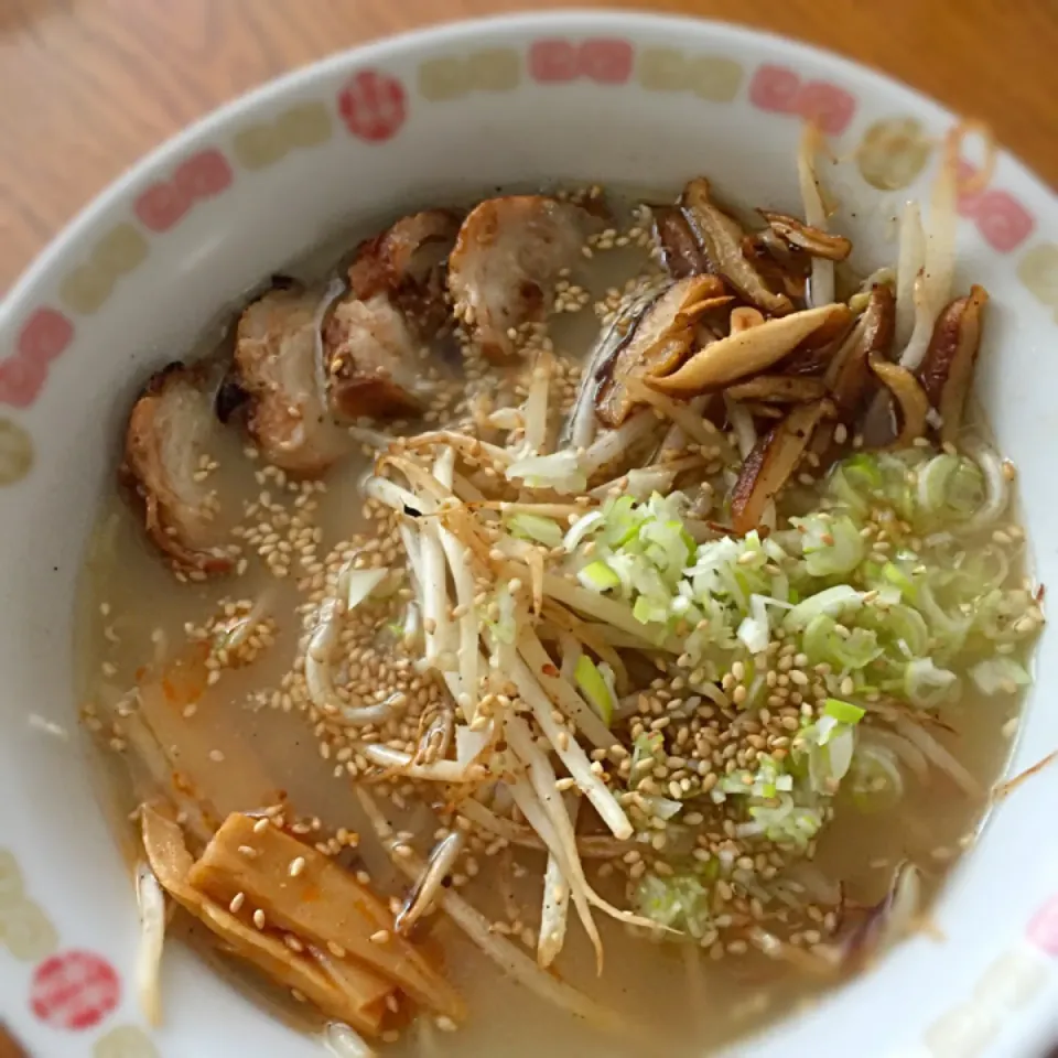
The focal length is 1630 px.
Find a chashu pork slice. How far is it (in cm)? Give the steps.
Location: (175, 471)
Edges: (160, 371), (191, 572)
Apparent size = sqrt((191 - 160)^2 + (572 - 371)^2) = 203 px
Physical size ≈ 4.1 cm
Distance = focal length * physical size / apparent size = 1630 * 4.1 / 203 = 32.9 cm
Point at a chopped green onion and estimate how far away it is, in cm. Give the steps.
Location: (594, 688)
Edges: (579, 657), (611, 722)
Apparent size = sqrt((611 - 579)^2 + (722 - 657)^2) = 72 px
Physical size ≈ 1.4 cm
Distance = focal length * physical size / apparent size = 1630 * 1.4 / 72 = 31.7 cm
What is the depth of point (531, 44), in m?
0.326
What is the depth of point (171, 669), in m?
0.327
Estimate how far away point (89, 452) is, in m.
0.328
